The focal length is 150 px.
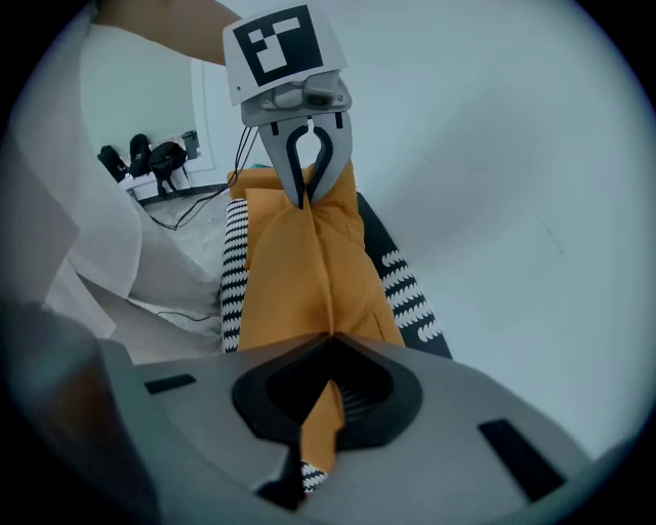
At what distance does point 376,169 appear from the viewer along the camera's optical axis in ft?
1.916

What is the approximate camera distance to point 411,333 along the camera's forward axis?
416 mm

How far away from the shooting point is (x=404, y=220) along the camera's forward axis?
1.644ft

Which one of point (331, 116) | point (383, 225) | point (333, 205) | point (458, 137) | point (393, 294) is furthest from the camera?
point (383, 225)

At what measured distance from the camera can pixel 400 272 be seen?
48.7 centimetres

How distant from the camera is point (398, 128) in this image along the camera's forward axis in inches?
17.16

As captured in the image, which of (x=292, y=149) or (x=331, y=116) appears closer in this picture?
(x=331, y=116)

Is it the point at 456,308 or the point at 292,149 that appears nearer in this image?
the point at 292,149

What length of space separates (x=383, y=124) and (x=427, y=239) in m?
0.487

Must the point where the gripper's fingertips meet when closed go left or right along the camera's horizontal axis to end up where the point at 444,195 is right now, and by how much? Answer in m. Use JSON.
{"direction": "right", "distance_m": 0.305}

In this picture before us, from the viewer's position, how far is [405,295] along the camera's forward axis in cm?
45.5

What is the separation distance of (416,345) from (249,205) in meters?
0.905

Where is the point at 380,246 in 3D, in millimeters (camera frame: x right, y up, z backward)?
(168, 47, -553)

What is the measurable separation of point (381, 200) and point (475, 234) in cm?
37.2

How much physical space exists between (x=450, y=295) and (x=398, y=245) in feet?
0.806

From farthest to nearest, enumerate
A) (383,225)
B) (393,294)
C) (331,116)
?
(383,225)
(393,294)
(331,116)

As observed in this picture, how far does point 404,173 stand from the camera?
467 millimetres

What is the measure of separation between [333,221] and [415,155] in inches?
18.08

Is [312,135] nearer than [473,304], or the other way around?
[473,304]

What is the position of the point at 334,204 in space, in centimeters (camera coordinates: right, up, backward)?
(0.0, 6.6, -18.2)

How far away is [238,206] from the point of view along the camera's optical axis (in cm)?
84.0

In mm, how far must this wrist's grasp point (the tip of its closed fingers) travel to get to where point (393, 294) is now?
431

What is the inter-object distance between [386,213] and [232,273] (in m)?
0.698

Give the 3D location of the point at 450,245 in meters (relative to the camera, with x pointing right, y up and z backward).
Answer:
(0.310, 0.037, -0.359)

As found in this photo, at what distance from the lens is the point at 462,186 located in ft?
0.983

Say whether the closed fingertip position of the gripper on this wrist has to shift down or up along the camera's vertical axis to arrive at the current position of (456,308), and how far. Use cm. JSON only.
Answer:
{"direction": "down", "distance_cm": 8.0}

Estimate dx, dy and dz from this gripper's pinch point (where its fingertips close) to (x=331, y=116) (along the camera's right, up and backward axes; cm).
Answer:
(0.4, 18.6, -0.8)
